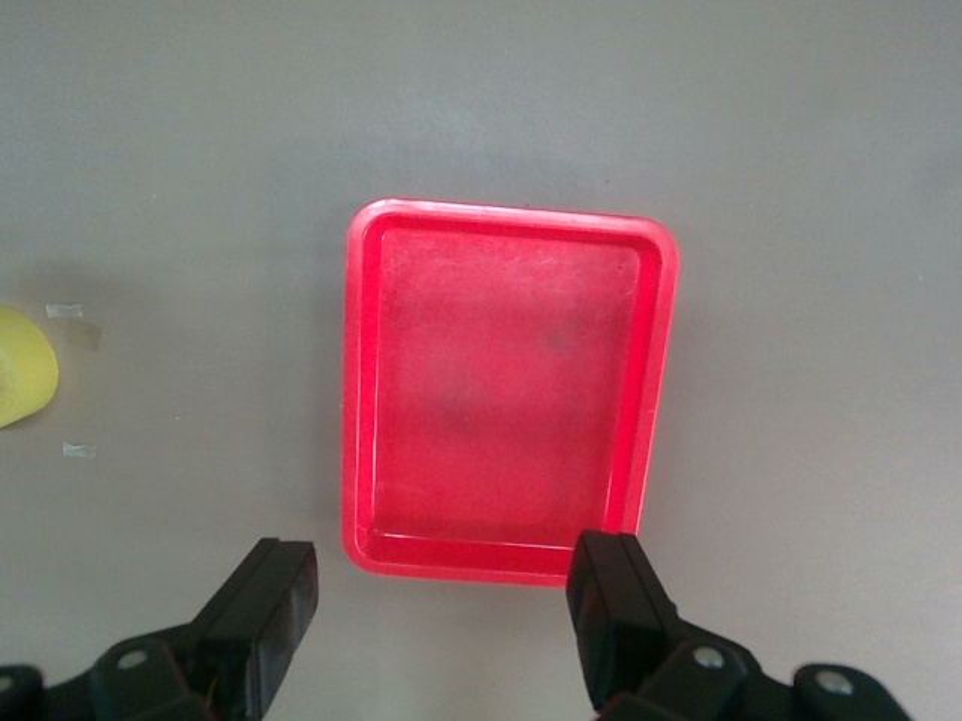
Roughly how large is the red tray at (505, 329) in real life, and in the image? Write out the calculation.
Physical span ≈ 32.9 cm
Edge pixels: (486, 580), (516, 209)
Span in the image = √((516 − 486)² + (580 − 209)²) = 372 px
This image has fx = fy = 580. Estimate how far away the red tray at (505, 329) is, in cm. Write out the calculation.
Distance from the camera = focal length × physical span / span in the image = 580 × 32.9 / 372 = 51.3 cm
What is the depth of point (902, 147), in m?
0.47
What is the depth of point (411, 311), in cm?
50.2
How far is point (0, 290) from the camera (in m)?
0.50
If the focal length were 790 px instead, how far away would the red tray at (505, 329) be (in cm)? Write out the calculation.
Distance from the camera = focal length × physical span / span in the image = 790 × 32.9 / 372 = 69.9 cm
